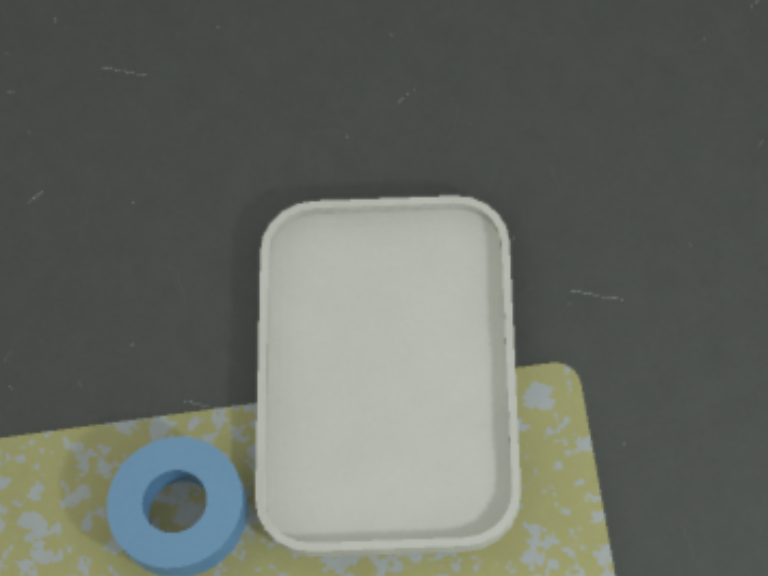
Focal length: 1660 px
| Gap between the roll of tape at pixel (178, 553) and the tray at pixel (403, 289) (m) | 0.005 |
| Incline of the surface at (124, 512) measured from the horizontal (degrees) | 0 |
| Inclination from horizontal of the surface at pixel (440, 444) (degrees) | 0 |
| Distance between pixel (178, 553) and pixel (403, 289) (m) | 0.181 |
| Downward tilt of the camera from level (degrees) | 66 |
